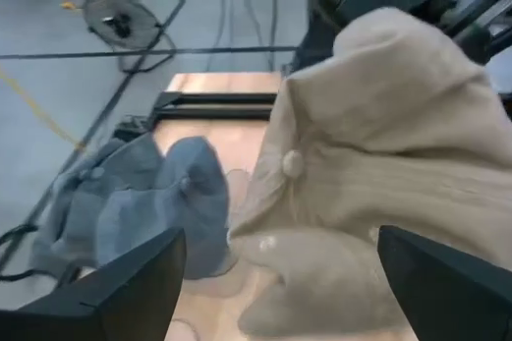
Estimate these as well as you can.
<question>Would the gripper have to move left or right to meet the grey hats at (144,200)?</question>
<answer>Left</answer>
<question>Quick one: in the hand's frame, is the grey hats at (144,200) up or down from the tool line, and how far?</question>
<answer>Down by 96 mm</answer>
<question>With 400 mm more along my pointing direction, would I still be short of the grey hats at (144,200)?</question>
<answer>No</answer>
